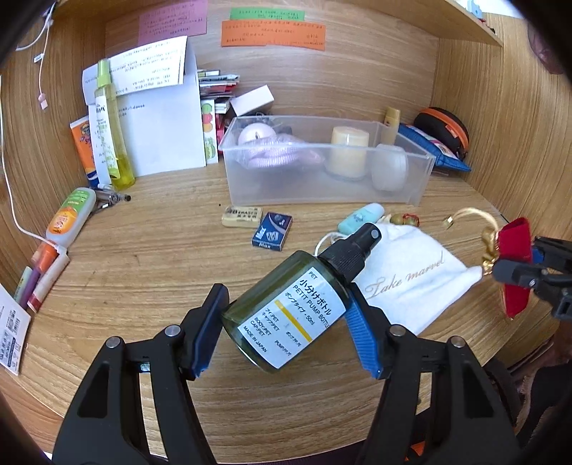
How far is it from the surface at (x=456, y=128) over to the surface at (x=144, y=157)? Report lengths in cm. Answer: approximately 61.2cm
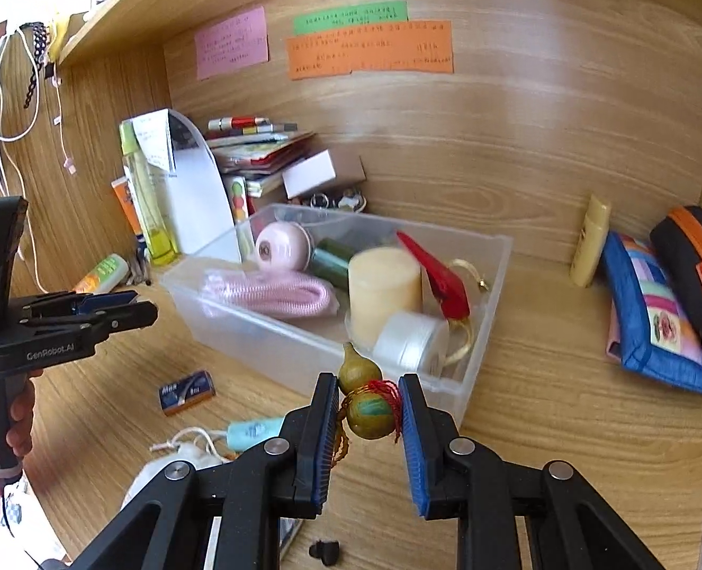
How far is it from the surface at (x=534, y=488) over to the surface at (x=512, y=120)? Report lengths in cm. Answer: approximately 35.0cm
